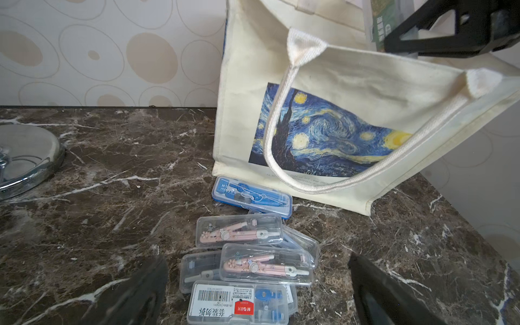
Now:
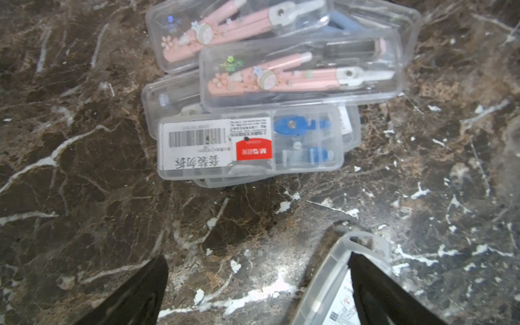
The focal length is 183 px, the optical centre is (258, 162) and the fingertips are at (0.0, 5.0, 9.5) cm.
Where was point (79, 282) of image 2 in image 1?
out of view
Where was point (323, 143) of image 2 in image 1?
[278, 307]
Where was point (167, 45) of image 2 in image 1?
[204, 236]
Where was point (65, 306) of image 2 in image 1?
out of view
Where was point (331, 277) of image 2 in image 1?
out of view
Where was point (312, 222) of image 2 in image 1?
out of view
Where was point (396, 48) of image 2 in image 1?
[309, 261]
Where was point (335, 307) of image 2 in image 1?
out of view
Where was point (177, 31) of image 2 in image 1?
[212, 230]
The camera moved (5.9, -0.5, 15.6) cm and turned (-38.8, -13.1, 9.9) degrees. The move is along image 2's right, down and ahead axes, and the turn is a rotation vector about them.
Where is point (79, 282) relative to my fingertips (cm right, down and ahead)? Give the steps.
Match in image 1: out of view, so can't triangulate
Depth by eye ≈ 15.9 cm
Right of the camera ≈ -15.6 cm
Down from the camera ≈ 9.9 cm
Offset = (right, down, depth) − fingertips = (-15.6, 9.9, 15.9) − (0.0, 5.0, 9.5) = (-15.6, 4.9, 6.4) cm
Between the fingers? no
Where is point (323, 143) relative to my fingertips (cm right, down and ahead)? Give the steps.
Match in image 1: (278, 307)
Lens distortion: small, but non-square pixels can throw off triangulation
Depth by eye ≈ 12.1 cm
Right of the camera ≈ 4.3 cm
Down from the camera ≈ -1.1 cm
Offset = (right, down, depth) − fingertips = (4.3, -1.1, 12.1) − (0.0, 5.0, 9.5) = (4.3, -6.1, 2.6) cm
Between the fingers? no
